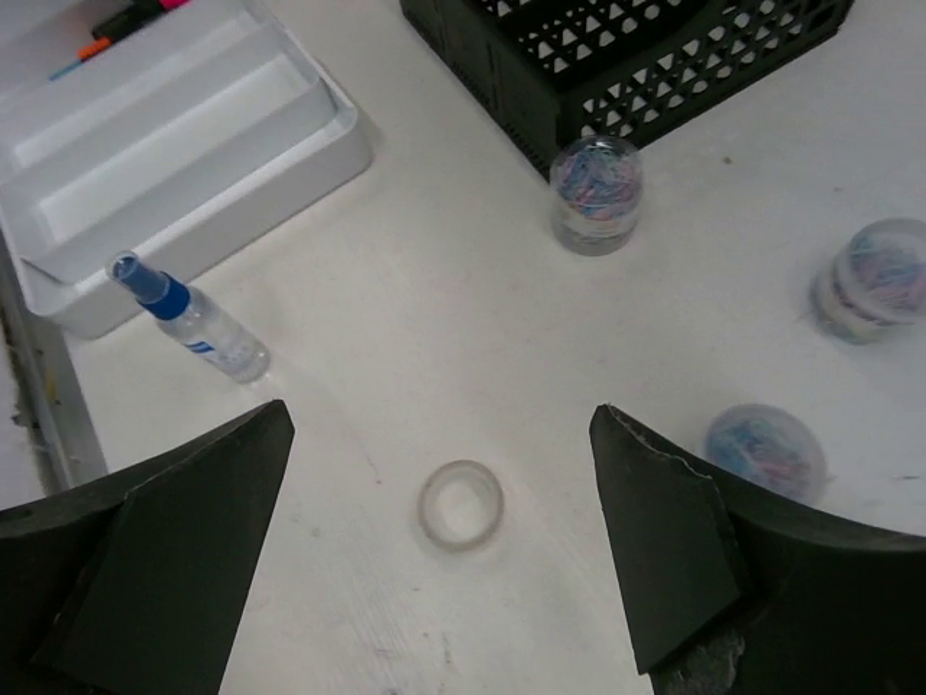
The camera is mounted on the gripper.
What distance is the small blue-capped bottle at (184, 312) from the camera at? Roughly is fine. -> 31 centimetres.
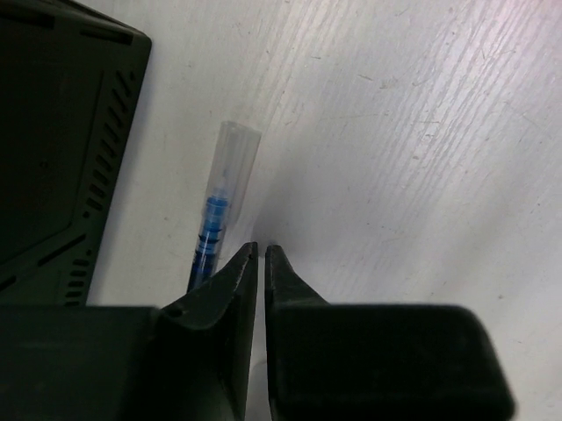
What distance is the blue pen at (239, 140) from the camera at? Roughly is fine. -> 14 centimetres.
